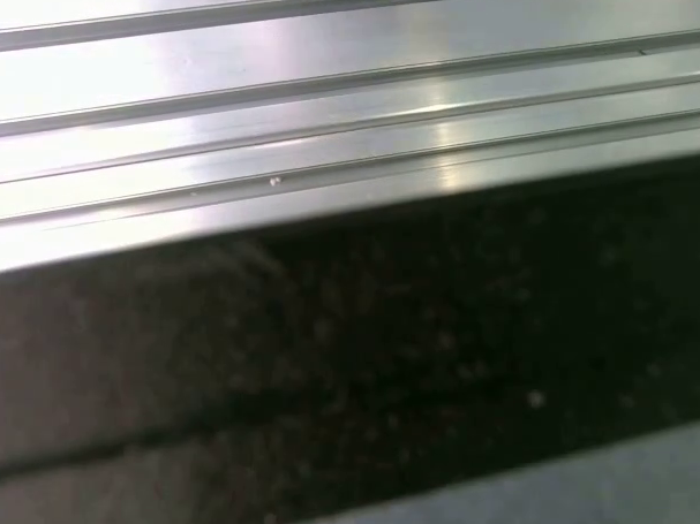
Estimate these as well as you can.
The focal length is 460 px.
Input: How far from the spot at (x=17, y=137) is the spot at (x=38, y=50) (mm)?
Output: Roughly 39 mm in a straight line.
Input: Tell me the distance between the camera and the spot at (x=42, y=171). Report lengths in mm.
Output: Its depth is about 194 mm.
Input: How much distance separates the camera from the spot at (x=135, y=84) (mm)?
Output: Depth: 198 mm.
